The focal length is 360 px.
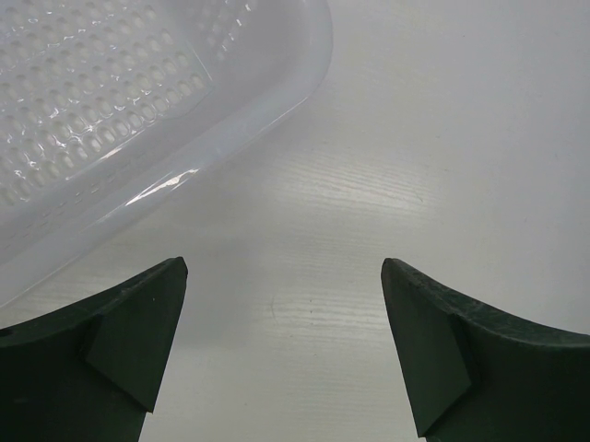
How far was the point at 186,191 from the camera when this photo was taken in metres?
0.243

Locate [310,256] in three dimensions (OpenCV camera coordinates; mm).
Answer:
(9, 23, 269)

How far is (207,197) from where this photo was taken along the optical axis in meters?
0.246

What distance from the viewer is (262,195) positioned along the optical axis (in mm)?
256

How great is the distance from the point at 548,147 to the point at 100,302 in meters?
0.367

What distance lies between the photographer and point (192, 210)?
0.802 ft

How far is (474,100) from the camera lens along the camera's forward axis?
29.5cm

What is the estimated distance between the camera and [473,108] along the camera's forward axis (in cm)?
29.5

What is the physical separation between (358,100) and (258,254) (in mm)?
136

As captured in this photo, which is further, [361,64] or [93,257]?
[361,64]

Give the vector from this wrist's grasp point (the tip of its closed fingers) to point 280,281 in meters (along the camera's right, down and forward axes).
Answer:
(-0.007, 0.024, 0.116)

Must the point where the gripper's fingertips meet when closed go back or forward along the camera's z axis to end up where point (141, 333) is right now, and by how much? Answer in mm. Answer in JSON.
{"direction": "back", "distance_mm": 42}

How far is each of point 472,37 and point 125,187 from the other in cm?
29.0

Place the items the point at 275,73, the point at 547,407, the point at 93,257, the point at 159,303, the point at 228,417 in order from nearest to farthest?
the point at 547,407 → the point at 159,303 → the point at 275,73 → the point at 93,257 → the point at 228,417

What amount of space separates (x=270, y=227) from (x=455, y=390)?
7.44 inches

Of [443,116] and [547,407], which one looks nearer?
[547,407]

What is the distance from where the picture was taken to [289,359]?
272 millimetres

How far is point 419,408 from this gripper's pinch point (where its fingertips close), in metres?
0.071

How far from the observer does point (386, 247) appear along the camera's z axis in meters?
0.285

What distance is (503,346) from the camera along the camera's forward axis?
0.063 meters

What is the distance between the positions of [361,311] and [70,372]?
0.235m

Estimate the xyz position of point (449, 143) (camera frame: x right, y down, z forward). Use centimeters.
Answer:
(12.4, -6.8, 29.2)

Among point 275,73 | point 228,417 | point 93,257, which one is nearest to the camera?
point 275,73

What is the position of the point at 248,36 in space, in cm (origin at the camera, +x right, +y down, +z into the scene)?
(-2.5, -9.8, 18.5)

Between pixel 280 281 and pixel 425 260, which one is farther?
pixel 425 260

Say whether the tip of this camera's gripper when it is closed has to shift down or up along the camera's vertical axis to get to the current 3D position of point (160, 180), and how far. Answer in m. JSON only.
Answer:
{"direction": "up", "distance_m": 0.034}

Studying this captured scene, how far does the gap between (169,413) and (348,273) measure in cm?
16.4
